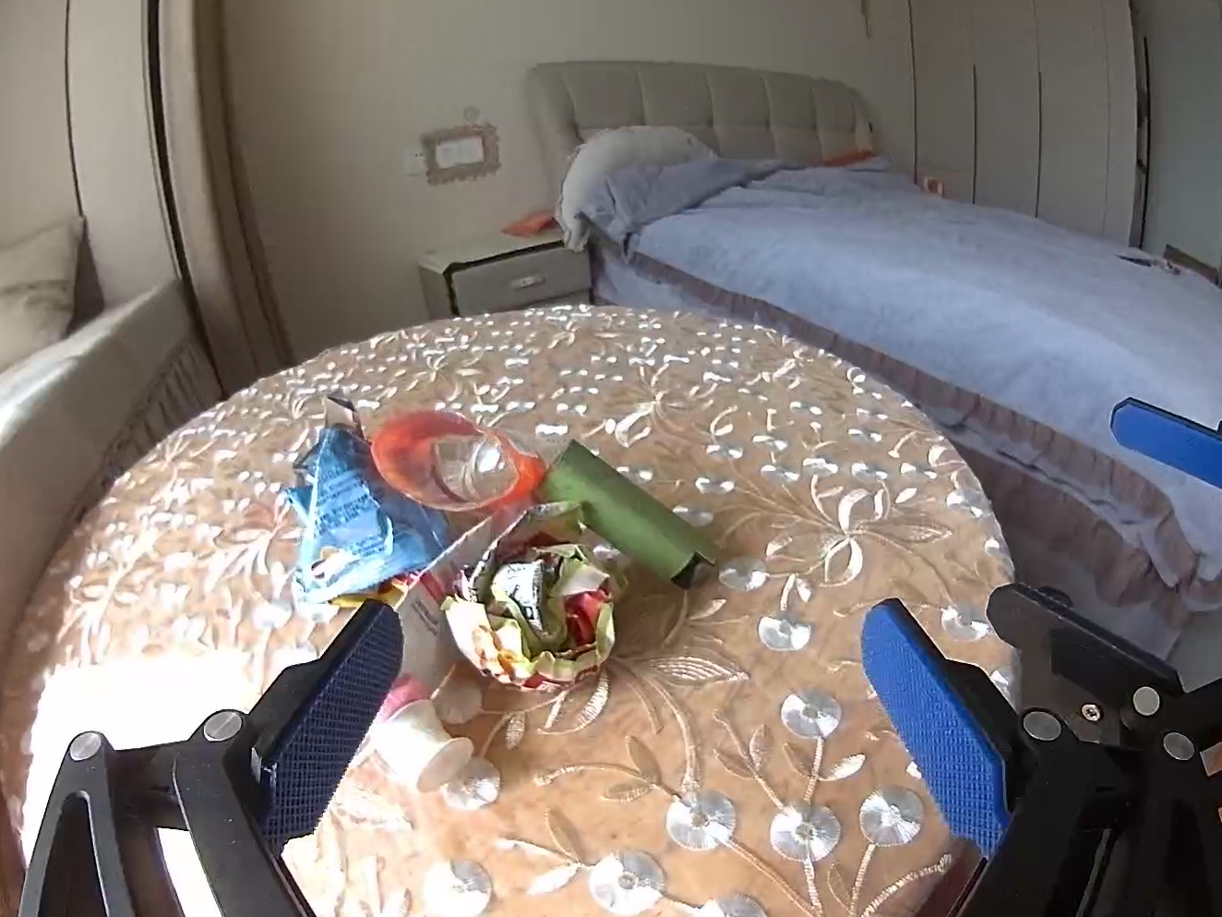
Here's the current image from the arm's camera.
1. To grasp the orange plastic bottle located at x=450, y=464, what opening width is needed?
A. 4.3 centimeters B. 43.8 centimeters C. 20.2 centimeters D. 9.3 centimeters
A. 4.3 centimeters
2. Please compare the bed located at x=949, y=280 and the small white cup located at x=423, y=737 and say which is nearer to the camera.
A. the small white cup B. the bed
A. the small white cup
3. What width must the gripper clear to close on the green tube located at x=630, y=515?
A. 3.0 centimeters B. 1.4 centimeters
A. 3.0 centimeters
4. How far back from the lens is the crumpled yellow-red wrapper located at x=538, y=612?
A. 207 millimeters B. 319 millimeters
A. 207 millimeters
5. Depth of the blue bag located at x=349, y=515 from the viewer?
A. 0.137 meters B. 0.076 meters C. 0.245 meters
C. 0.245 meters
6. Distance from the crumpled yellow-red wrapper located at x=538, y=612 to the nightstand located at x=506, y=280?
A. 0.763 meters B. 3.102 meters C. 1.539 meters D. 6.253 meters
C. 1.539 meters
